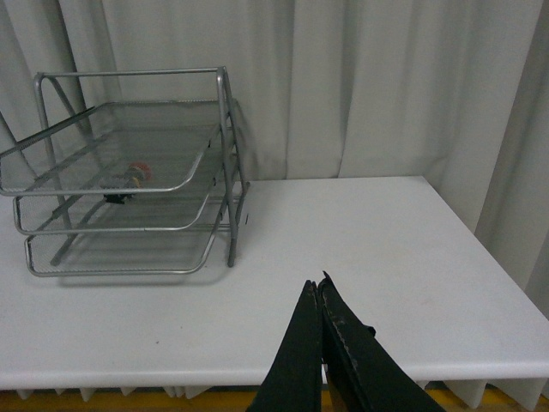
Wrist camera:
How far is the spot at pixel (340, 350) from me, looking through this camera? 2.8 inches.
Locate the table and estimate the distance from the camera (inches). (377, 250), 21.7 inches
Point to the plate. No plate visible.
